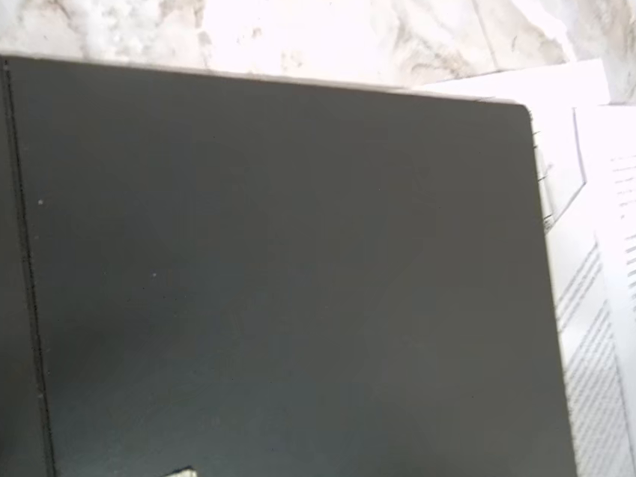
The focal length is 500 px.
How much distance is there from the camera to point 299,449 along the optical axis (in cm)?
15.3

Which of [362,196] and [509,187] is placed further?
[509,187]

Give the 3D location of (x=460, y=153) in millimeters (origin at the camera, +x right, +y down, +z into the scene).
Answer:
(58, -33, 228)

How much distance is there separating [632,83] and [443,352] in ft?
0.872

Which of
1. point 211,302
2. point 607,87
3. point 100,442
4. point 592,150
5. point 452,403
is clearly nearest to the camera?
point 100,442

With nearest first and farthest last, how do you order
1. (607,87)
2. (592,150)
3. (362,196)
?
(362,196), (592,150), (607,87)

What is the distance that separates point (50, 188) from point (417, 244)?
0.446 feet

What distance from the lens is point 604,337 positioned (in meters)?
0.300

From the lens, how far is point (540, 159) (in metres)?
0.280

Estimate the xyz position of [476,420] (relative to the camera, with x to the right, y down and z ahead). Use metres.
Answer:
(0.062, 0.069, 0.214)

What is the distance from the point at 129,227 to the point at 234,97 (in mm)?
52

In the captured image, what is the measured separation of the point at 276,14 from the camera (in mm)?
172

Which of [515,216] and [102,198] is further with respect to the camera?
[515,216]

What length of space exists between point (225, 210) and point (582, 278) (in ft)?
0.727

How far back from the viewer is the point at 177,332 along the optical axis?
5.14 inches

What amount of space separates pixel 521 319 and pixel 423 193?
0.080m

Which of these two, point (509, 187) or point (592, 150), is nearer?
point (509, 187)

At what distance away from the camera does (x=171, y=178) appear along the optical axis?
0.443 ft

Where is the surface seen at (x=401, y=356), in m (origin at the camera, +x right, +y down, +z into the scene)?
(0.028, 0.040, 0.189)

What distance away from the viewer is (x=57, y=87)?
117 millimetres

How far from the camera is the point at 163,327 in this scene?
0.419 feet

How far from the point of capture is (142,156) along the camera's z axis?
0.427 feet

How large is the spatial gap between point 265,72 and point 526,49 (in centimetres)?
17.6
